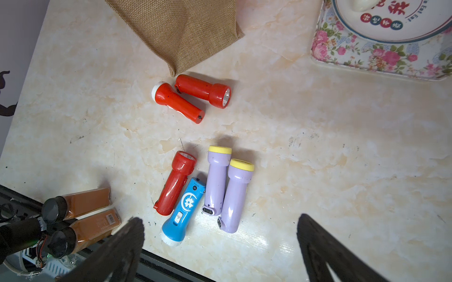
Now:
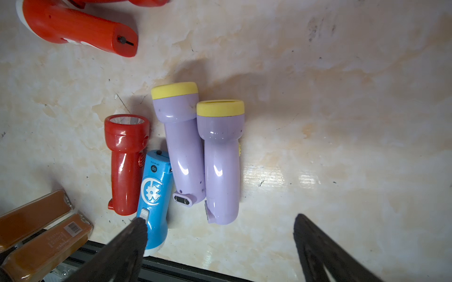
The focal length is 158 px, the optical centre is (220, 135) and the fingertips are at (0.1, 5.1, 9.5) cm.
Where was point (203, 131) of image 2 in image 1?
[231, 174]
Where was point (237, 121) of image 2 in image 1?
[249, 174]
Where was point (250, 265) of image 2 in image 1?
[235, 275]
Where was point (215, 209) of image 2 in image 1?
[227, 220]
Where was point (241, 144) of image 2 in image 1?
[247, 187]
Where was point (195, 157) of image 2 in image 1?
[222, 187]
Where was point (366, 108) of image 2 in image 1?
[311, 185]
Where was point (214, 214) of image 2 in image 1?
[225, 224]
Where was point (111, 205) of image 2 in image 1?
[157, 205]
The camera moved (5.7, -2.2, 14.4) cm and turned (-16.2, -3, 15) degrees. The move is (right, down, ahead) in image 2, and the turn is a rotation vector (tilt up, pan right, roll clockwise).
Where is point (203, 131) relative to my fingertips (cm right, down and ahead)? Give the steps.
Match in image 1: (231, 174)
Lens distortion: small
Corrected for the turn = (231, 174) rotated by (16.2, 3, -15) degrees = (243, 124)
Parallax in x = 243 − 203 = 40 px
Pixels from centre = 243 − 220 = 23 px
Depth = (focal length × move right − pixels from centre × move ahead) / parallax = (158 × 5.7 − 23 × 14.4) / 40 = (900.6 − 331.2) / 40 = 569.4 / 40 = 14.2 cm
Right of the camera = (x − centre x) × depth / focal length = (203 − 220) × 14.2 / 158 = -1.5 cm
Down from the camera = (y − centre y) × depth / focal length = (131 − 135) × 14.2 / 158 = -0.4 cm
Offset = (right, down, depth) − fingertips = (-1.5, -0.4, 14.2) − (0.1, 5.1, 9.5) = (-1.6, -5.5, 4.7) cm
Between the fingers? no
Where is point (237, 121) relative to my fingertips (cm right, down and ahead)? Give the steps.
Match in image 1: (249, 174)
Lens distortion: small
Corrected for the turn = (249, 174) rotated by (16.2, 3, -15) degrees = (260, 119)
Parallax in x = 260 − 237 = 23 px
Pixels from centre = 260 − 220 = 40 px
Depth = (focal length × move right − pixels from centre × move ahead) / parallax = (158 × 5.7 − 40 × 14.4) / 23 = (900.6 − 576) / 23 = 324.6 / 23 = 14.1 cm
Right of the camera = (x − centre x) × depth / focal length = (237 − 220) × 14.1 / 158 = 1.5 cm
Down from the camera = (y − centre y) × depth / focal length = (121 − 135) × 14.1 / 158 = -1.2 cm
Offset = (right, down, depth) − fingertips = (1.5, -1.2, 14.1) − (0.1, 5.1, 9.5) = (1.4, -6.3, 4.6) cm
Between the fingers? no
